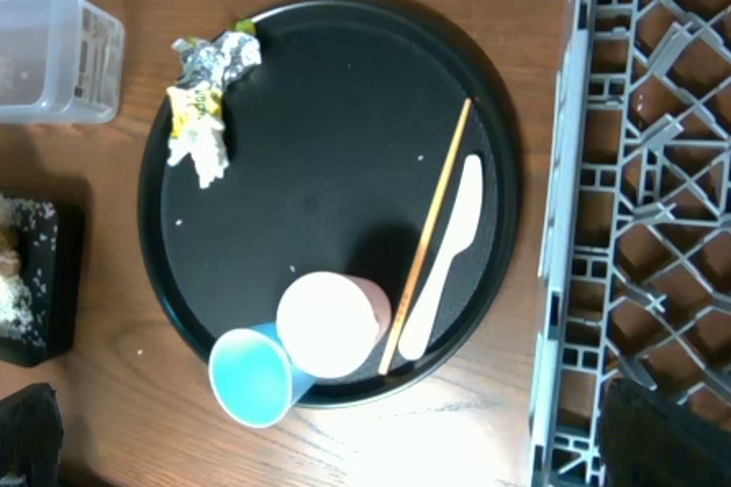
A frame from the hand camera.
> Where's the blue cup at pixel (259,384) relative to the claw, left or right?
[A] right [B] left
B
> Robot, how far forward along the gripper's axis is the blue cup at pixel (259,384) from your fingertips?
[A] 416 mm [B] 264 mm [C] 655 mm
B
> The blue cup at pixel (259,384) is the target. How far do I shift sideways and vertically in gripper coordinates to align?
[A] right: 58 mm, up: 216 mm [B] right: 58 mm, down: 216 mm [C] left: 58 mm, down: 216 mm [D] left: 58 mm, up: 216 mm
C
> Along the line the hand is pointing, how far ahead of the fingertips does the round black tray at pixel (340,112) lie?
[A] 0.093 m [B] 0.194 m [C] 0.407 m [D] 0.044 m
C
